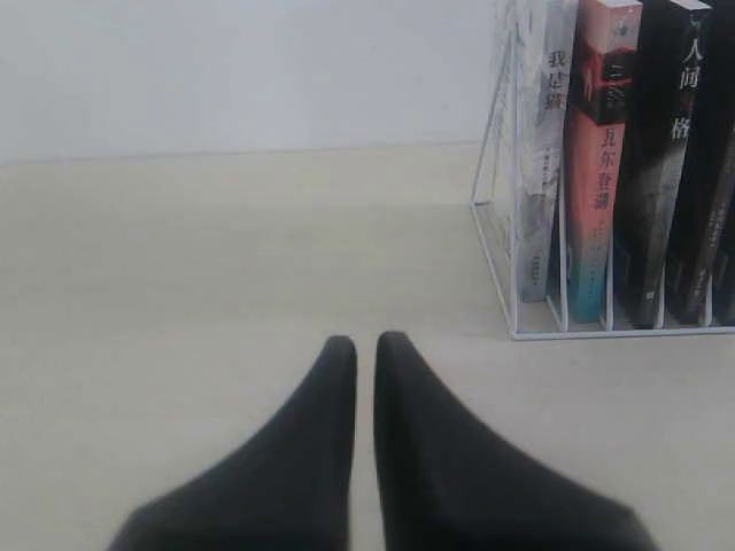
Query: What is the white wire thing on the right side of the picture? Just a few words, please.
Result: A wire rack holding books
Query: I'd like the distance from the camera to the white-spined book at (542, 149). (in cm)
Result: Maybe 35.6 centimeters.
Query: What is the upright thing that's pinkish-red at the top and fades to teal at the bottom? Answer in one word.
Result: Book
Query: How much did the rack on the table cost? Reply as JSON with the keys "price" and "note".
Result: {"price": null, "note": "The photo doesn't show what the rack cost."}
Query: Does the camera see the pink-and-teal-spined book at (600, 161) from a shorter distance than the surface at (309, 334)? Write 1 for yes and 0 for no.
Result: 1
